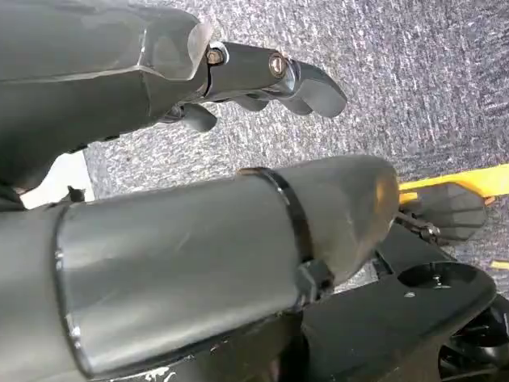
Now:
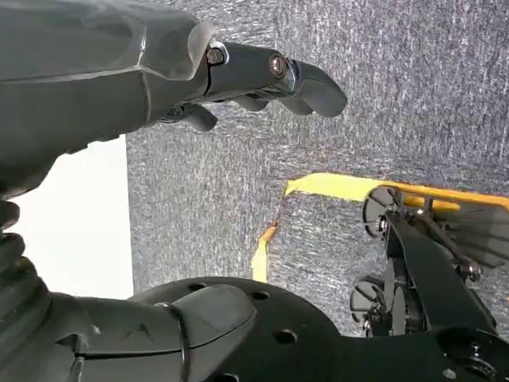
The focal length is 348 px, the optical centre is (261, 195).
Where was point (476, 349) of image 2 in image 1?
[437, 279]
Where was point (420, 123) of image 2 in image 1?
[359, 133]
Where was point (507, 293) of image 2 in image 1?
[490, 260]
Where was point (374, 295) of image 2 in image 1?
hidden
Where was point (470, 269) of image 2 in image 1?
[430, 231]
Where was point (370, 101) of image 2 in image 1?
[311, 129]
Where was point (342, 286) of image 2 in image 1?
hidden
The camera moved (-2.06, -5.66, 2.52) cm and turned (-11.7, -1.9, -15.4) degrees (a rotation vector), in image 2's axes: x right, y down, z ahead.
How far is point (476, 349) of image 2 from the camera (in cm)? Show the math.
In image 1: (437, 279)
Lens distortion: small
With the camera's turn undone = (437, 279) rotated by (11.7, 1.9, 15.4) degrees = (425, 252)
Disparity in y = 252 - 349 = -97 px
Pixels from centre = 252 - 195 = 57 px
Depth = (focal length * move down - pixels from centre * move ahead) / disparity = (348 * (-5.66) - 57 * 2.52) / (-97) = (-1969.68 - 143.64) / (-97) = -2113.32 / (-97) = 21.8 cm
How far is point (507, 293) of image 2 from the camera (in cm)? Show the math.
In image 1: (490, 260)
Lens distortion: small
With the camera's turn undone = (490, 260) rotated by (11.7, 1.9, 15.4) degrees = (483, 249)
Disparity in y = 249 - 293 = -44 px
Pixels from centre = 249 - 195 = 54 px
Depth = (focal length * move down - pixels from centre * move ahead) / disparity = (348 * (-5.66) - 54 * 2.52) / (-44) = (-1969.68 - 136.08) / (-44) = -2105.76 / (-44) = 47.9 cm
